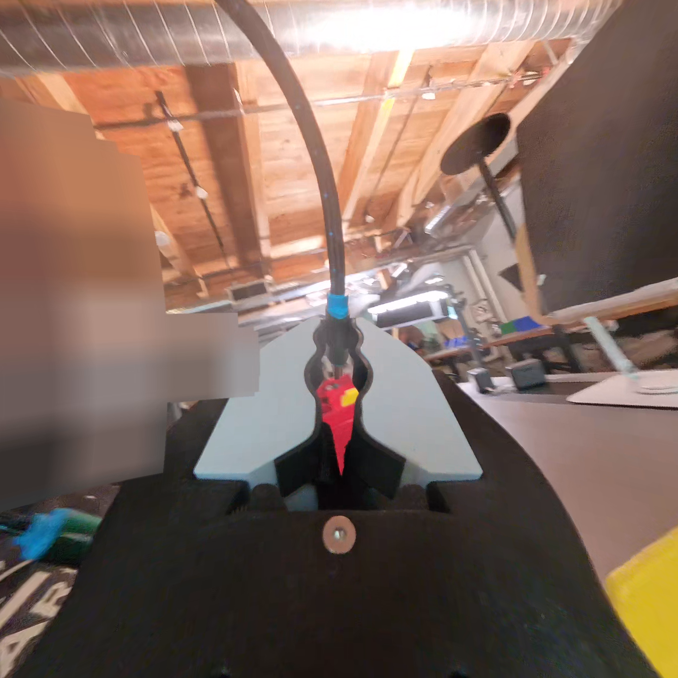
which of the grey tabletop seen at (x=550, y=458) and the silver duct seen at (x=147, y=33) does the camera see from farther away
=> the silver duct
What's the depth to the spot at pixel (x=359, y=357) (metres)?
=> It's roughly 0.10 m from the lens.
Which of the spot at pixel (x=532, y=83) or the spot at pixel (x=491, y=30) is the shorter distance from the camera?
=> That would be the spot at pixel (x=491, y=30).
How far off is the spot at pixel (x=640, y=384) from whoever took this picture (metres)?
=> It's about 0.48 m away.
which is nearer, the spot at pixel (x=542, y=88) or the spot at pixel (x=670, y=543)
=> Should be the spot at pixel (x=670, y=543).
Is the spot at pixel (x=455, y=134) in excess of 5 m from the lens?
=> no
